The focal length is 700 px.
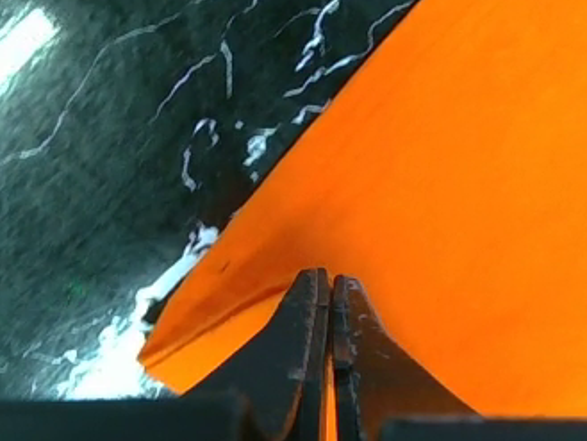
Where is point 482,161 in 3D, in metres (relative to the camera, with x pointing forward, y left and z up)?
(0.243, -0.067, 0.021)

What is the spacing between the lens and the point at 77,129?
0.219m

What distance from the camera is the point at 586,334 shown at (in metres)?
0.267

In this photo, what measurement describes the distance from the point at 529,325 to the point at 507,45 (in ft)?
0.345

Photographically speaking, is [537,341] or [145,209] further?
[537,341]

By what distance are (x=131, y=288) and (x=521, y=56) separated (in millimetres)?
155

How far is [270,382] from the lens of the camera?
89 millimetres

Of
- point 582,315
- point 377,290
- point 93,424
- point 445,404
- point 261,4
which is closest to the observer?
point 93,424

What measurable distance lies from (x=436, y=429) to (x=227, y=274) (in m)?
0.198

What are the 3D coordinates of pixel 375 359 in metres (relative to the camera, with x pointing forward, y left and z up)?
(0.098, -0.012, -0.020)

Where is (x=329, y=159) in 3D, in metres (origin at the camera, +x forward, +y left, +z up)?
(0.231, -0.012, 0.020)

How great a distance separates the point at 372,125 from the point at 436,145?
0.080ft

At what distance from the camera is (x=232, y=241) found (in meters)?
0.231

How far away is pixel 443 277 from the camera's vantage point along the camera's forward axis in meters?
0.249

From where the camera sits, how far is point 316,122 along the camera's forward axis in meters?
0.232

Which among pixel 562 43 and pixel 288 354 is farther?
pixel 562 43

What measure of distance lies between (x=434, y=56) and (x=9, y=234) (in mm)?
148

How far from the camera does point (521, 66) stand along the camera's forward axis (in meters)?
0.239

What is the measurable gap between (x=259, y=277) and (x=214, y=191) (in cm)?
3.2

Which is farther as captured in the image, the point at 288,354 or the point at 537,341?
the point at 537,341

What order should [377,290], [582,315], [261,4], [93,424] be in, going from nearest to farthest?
[93,424]
[261,4]
[377,290]
[582,315]

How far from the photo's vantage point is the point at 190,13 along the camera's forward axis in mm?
218

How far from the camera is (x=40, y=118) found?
216mm
